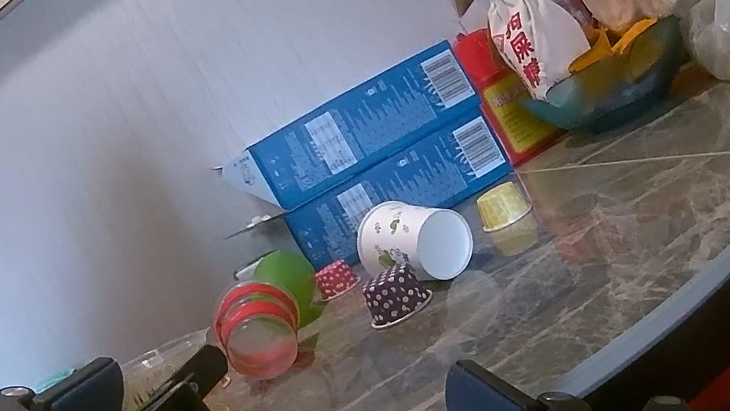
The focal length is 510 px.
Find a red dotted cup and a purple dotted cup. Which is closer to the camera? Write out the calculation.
Red dotted cup: pixel (337, 278), depth ≈ 54.8 cm
Purple dotted cup: pixel (397, 295), depth ≈ 34.7 cm
Depths: 34.7 < 54.8
Answer: purple dotted cup
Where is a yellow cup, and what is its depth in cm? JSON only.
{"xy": [502, 206], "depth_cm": 41.0}
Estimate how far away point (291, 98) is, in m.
0.920
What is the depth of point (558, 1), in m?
0.755
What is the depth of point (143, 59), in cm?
92.7
